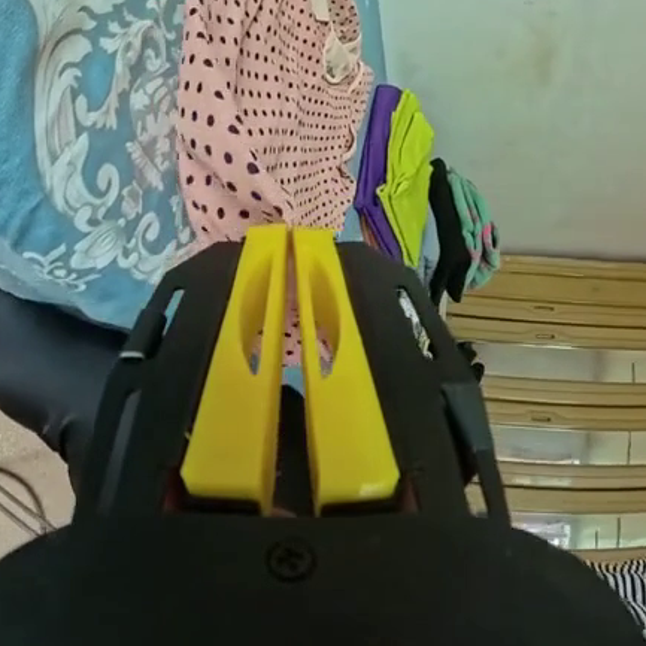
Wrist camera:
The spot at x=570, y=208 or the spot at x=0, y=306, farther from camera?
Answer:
spot at x=570, y=208
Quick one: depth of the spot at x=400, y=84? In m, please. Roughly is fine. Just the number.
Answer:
1.2
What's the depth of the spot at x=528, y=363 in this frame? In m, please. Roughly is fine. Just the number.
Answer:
2.0
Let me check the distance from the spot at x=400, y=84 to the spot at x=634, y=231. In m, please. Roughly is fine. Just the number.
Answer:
1.5
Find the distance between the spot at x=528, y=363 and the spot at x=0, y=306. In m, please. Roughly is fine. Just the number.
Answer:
2.2
